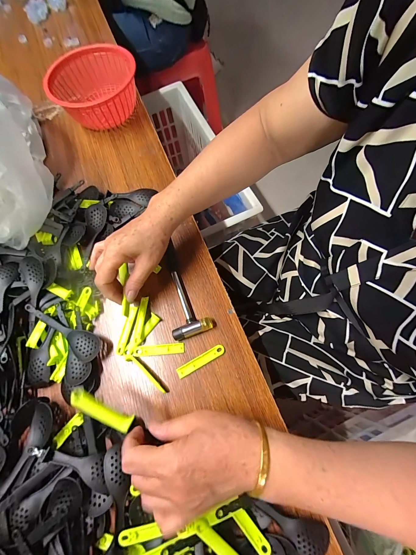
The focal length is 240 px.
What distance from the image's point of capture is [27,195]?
35.3cm

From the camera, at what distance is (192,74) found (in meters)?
1.005

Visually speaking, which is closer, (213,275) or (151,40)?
(213,275)

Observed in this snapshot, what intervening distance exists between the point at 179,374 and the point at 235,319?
116 millimetres

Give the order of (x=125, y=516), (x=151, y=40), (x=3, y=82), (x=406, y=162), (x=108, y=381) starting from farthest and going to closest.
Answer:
(x=151, y=40), (x=3, y=82), (x=108, y=381), (x=125, y=516), (x=406, y=162)

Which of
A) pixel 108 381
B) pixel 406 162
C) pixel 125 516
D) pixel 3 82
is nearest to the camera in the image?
pixel 406 162

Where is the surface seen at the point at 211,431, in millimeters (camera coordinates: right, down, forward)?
(3, 150, 232)

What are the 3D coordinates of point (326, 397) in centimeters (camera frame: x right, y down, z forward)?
(20.2, 20.6, 40.8)

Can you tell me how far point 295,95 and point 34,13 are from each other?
2.779 feet

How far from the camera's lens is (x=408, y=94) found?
0.568ft

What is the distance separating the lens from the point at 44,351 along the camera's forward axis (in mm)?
358

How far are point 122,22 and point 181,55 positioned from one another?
225mm

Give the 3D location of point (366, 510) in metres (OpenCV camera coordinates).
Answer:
(0.137, 0.201, 0.206)

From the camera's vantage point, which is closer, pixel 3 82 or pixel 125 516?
pixel 125 516

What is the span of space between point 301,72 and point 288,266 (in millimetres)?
284

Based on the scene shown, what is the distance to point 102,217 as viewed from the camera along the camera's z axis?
1.429 feet

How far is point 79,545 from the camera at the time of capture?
282 millimetres

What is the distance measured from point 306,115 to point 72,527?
0.573 m

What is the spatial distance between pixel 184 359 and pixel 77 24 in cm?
88.2

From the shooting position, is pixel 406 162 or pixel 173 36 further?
pixel 173 36

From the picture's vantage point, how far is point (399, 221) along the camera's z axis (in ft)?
0.638

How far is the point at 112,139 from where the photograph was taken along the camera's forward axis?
52.2 cm

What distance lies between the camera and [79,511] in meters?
0.288
